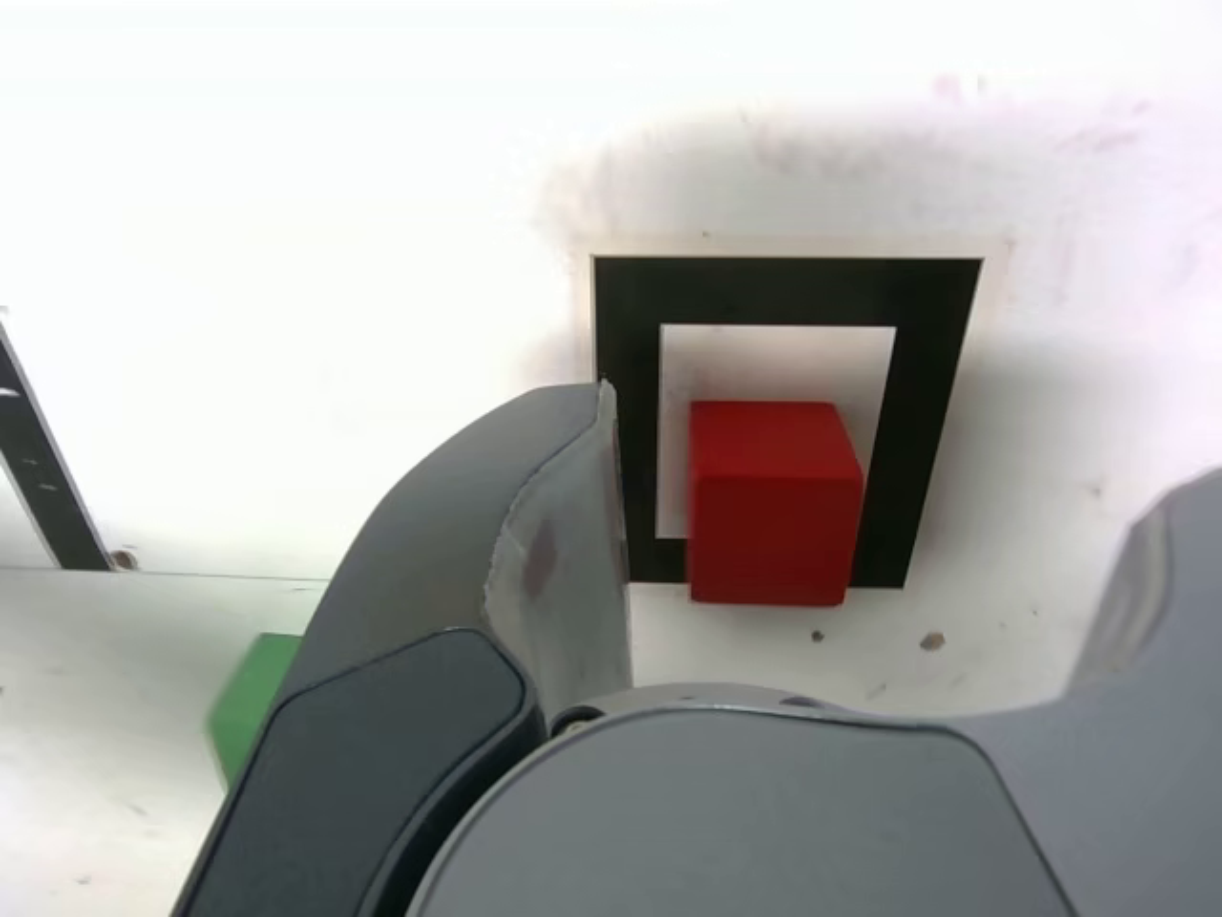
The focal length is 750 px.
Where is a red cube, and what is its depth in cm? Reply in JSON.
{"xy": [774, 472], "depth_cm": 17.7}
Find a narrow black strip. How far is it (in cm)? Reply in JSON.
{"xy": [41, 476], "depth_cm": 23.7}
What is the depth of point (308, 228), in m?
0.191
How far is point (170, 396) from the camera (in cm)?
21.9
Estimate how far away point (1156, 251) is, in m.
0.180
